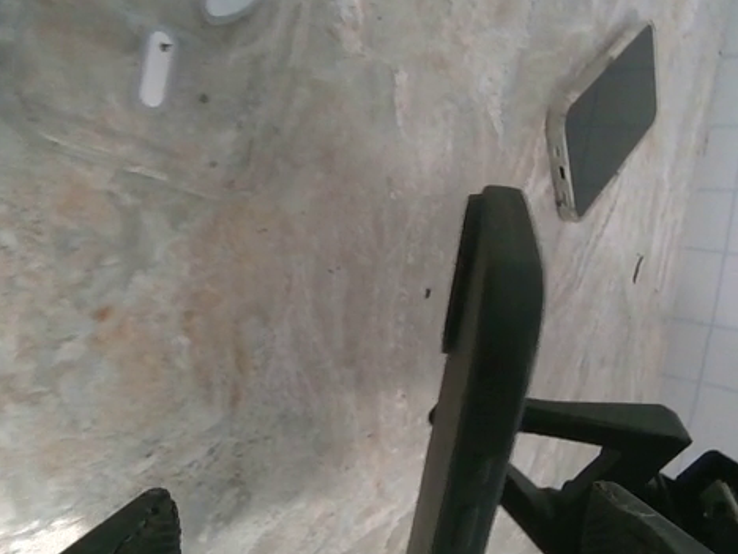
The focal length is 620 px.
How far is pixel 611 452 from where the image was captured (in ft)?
0.644

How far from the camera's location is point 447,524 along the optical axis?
0.112m

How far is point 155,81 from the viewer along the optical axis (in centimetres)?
16.5

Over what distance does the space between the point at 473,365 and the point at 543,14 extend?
0.279 meters

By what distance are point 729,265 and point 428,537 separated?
0.655 m

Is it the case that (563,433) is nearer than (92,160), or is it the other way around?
(92,160)

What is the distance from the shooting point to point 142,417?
0.571 ft

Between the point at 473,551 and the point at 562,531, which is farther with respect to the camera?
the point at 562,531

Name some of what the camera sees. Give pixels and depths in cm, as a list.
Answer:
- light-edged phone (604, 120): 37.8 cm

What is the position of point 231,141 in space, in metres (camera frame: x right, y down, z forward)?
(-0.041, -0.040, 0.186)

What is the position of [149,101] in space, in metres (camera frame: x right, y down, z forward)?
(-0.058, -0.046, 0.165)

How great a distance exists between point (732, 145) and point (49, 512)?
0.730 metres

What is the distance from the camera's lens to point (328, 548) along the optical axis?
0.806 feet

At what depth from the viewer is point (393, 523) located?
0.916 ft

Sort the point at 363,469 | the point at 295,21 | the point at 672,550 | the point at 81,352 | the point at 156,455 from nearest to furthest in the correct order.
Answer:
1. the point at 672,550
2. the point at 81,352
3. the point at 156,455
4. the point at 295,21
5. the point at 363,469

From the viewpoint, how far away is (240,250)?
0.194 meters

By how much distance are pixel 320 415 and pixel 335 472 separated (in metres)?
0.027

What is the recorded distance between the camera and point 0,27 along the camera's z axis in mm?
136
